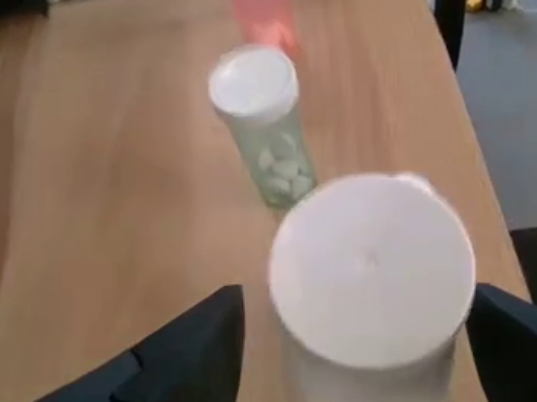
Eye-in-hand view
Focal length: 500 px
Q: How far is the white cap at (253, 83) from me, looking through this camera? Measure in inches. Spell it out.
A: Six inches.
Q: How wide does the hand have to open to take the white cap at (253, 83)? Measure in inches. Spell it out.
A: One inch.
